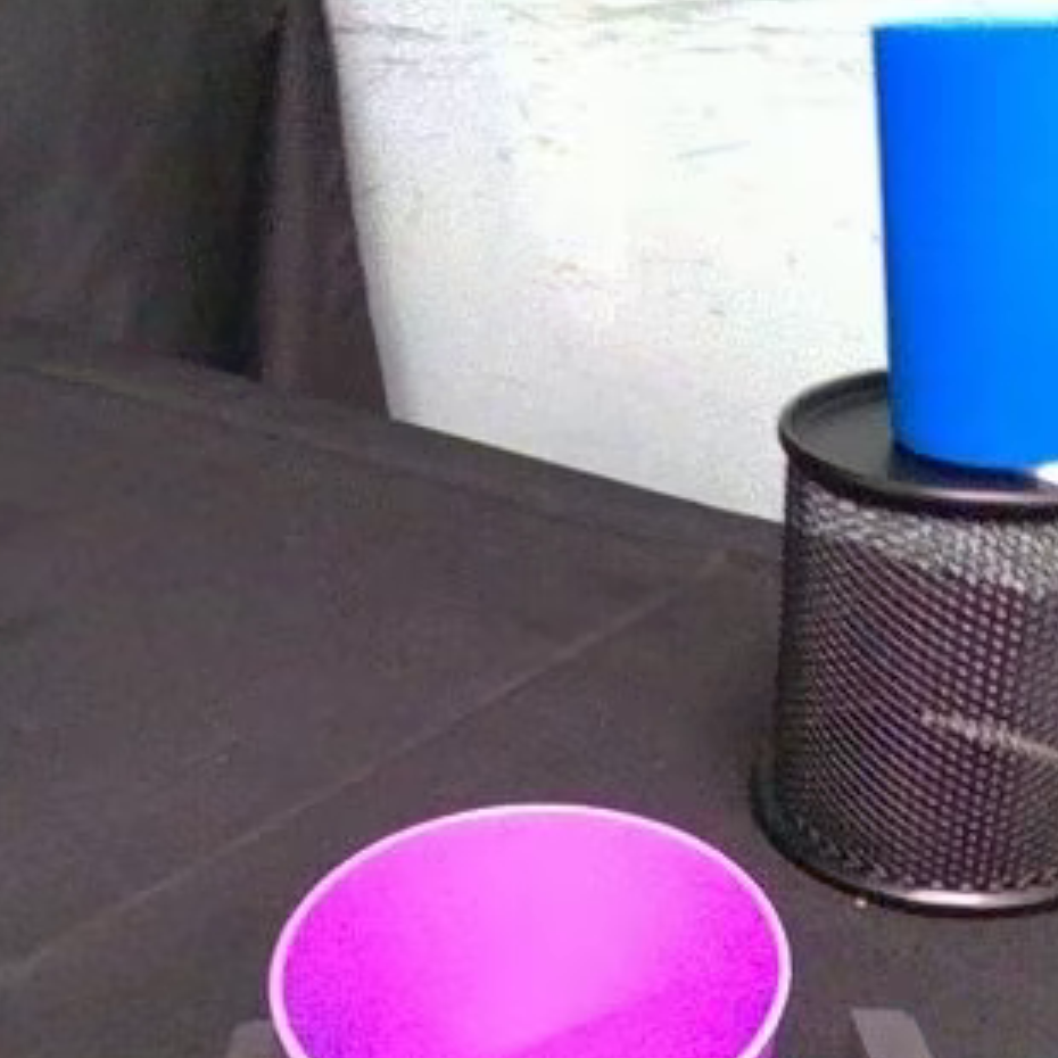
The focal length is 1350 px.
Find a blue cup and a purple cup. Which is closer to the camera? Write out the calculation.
Blue cup: at (1035, 138), depth ≈ 23.3 cm
Purple cup: at (527, 994), depth ≈ 17.5 cm
Compare the depths: 17.5 < 23.3
Answer: purple cup
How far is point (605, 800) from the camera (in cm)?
33.7
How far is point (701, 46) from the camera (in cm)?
76.5
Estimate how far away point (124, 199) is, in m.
0.90
